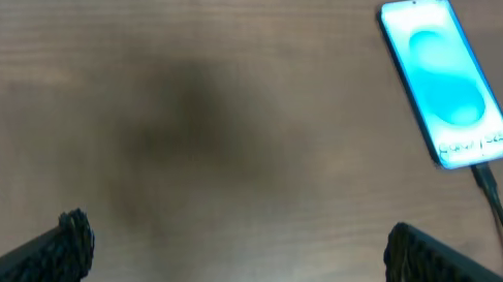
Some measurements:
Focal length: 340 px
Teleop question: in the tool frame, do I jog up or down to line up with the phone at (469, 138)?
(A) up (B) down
(B)

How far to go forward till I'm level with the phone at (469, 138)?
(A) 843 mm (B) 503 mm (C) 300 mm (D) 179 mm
(D)

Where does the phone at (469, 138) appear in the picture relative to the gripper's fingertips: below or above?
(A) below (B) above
(B)

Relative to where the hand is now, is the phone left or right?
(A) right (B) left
(A)

